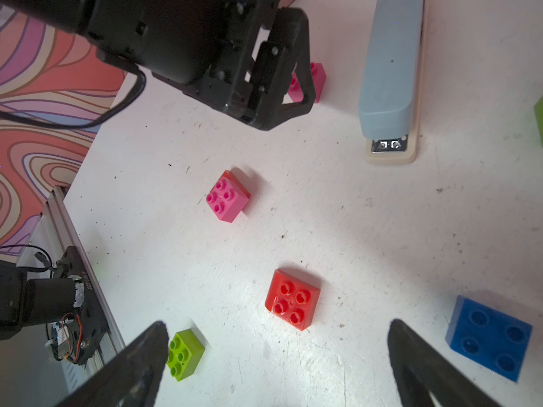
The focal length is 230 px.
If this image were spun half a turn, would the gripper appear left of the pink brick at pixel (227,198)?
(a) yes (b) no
(a)
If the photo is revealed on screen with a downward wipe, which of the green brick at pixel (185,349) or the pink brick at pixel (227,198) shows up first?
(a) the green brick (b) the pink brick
(b)
